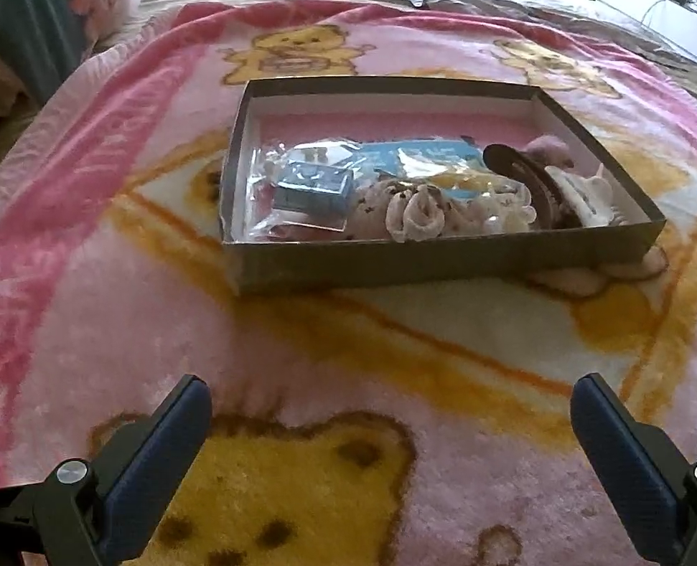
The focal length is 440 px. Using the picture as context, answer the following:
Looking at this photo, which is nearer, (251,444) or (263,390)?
(251,444)

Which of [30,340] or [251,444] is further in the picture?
[30,340]

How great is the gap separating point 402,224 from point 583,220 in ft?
0.452

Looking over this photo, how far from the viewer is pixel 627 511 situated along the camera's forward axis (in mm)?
71

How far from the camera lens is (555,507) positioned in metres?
0.163

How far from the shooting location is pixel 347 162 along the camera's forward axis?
0.312 metres

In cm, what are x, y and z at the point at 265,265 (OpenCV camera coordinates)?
(-4.4, -0.9, 23.3)

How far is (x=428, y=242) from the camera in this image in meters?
0.231

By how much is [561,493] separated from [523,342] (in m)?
0.090

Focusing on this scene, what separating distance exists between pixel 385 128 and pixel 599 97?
0.342 metres

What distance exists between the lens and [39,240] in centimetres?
28.3

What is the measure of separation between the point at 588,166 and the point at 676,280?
13.2cm

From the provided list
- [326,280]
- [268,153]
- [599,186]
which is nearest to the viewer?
[326,280]

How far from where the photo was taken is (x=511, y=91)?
407mm

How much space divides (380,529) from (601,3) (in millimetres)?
2583

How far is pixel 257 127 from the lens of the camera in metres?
0.375

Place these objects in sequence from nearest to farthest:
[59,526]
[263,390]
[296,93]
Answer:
[59,526]
[263,390]
[296,93]

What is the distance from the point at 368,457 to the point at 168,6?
3.175 feet

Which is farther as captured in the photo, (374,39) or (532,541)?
(374,39)

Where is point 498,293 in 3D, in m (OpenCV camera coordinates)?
(0.090, 0.007, 0.257)

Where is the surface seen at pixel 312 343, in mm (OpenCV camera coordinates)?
(-19, 31, 229)

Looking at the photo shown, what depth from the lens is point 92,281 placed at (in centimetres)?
25.5

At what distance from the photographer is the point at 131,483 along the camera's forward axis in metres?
0.072
